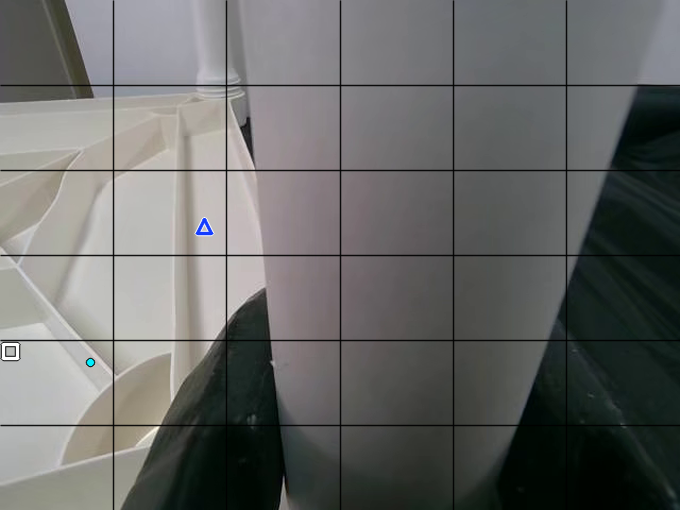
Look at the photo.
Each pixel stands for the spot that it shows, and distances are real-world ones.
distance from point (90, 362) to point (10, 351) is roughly 40 mm
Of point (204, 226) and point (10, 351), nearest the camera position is point (10, 351).
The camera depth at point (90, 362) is 153 mm.
